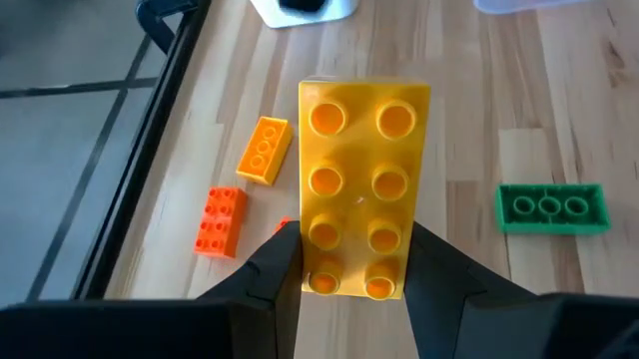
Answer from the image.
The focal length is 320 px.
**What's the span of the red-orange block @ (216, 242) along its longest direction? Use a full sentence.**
At full length, the red-orange block @ (216, 242) measures close to 6.4 centimeters.

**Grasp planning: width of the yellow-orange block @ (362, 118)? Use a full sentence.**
Width-wise, the yellow-orange block @ (362, 118) comes in at 3.1 centimeters.

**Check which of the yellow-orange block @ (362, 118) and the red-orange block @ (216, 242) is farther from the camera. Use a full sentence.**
Seen from the camera, of the yellow-orange block @ (362, 118) and the red-orange block @ (216, 242) the further one is the red-orange block.

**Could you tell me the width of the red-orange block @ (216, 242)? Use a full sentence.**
The breadth of the red-orange block @ (216, 242) is about 3.5 centimeters.

